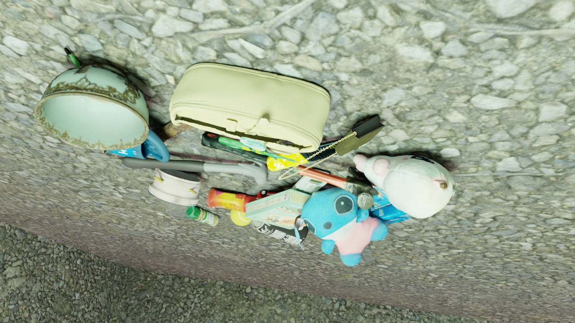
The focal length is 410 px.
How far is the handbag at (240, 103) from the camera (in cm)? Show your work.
Edge pixels: (177, 84), (324, 125)
True size across the line of sight: about 23.3 cm
Apparent size = sqrt((324 - 177)^2 + (125 - 84)^2) = 153 px
Distance from the camera = focal length * true size / apparent size = 410 * 23.3 / 153 = 62.4 cm
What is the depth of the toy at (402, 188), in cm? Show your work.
Edge pixels: (360, 154), (425, 218)
True size across the line of sight: about 15.9 cm
Apparent size = sqrt((425 - 360)^2 + (218 - 154)^2) = 91 px
Distance from the camera = focal length * true size / apparent size = 410 * 15.9 / 91 = 71.6 cm
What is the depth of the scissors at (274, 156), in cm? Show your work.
Edge pixels: (218, 139), (296, 161)
True size across the line of sight: about 12.4 cm
Apparent size = sqrt((296 - 218)^2 + (161 - 139)^2) = 81 px
Distance from the camera = focal length * true size / apparent size = 410 * 12.4 / 81 = 62.8 cm
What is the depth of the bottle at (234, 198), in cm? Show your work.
Edge pixels: (209, 190), (256, 199)
True size across the line of sight: about 12.6 cm
Apparent size = sqrt((256 - 209)^2 + (199 - 190)^2) = 48 px
Distance from the camera = focal length * true size / apparent size = 410 * 12.6 / 48 = 107.6 cm
